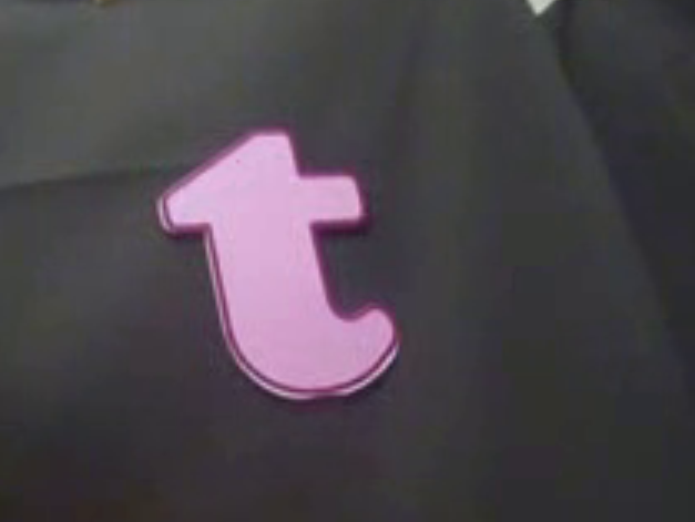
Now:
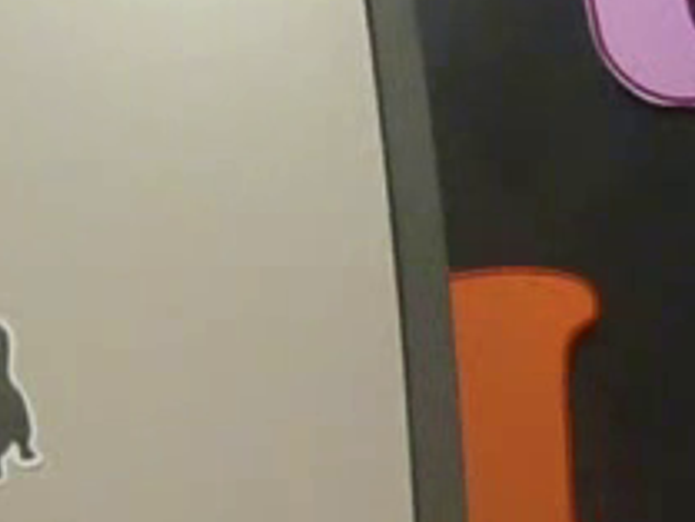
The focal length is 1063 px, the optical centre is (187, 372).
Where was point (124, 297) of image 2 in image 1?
out of view
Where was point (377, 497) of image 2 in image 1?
out of view
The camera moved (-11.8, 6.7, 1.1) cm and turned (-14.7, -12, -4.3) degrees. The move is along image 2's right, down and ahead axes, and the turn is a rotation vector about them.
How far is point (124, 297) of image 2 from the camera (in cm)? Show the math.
Match in image 1: out of view, so can't triangulate
Depth: about 33.9 cm
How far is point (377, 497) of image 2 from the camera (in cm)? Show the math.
Match in image 1: out of view, so can't triangulate
Depth: about 32.9 cm
